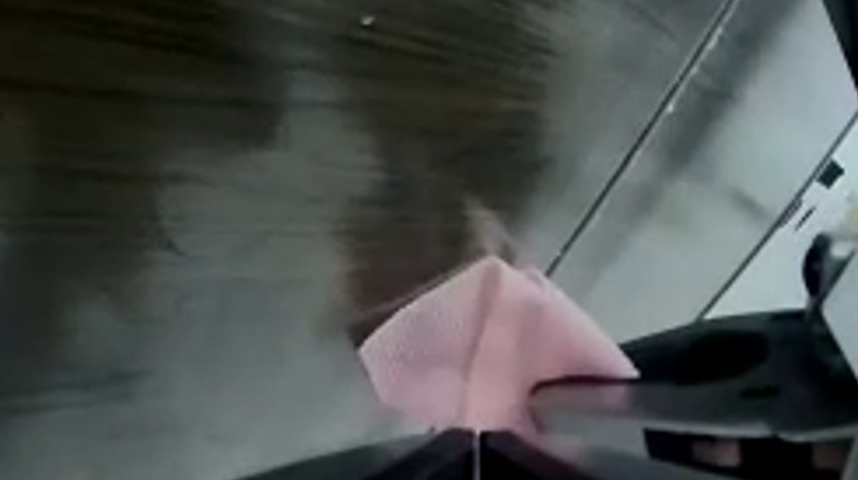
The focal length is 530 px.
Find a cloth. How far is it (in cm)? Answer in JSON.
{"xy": [485, 341], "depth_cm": 20.7}
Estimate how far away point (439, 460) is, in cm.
9.1
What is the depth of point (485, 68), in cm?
12.5
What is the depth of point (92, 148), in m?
0.080
